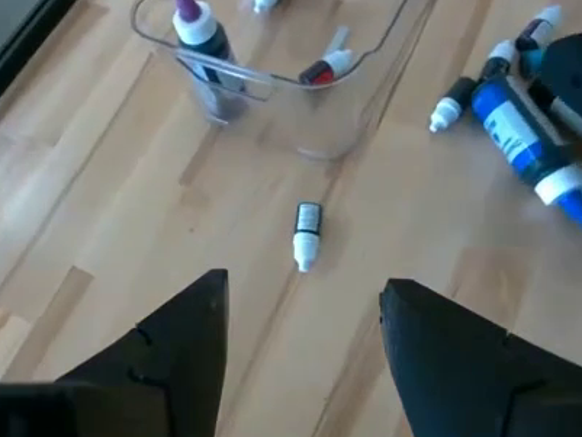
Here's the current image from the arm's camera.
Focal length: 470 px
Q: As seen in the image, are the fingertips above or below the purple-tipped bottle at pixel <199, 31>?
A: Below.
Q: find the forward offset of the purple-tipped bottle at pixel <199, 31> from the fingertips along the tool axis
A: 22.8 centimetres.
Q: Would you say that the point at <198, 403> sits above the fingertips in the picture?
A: No.
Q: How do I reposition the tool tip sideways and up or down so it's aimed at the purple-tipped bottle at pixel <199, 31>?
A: Left 5.4 centimetres, up 6.1 centimetres.
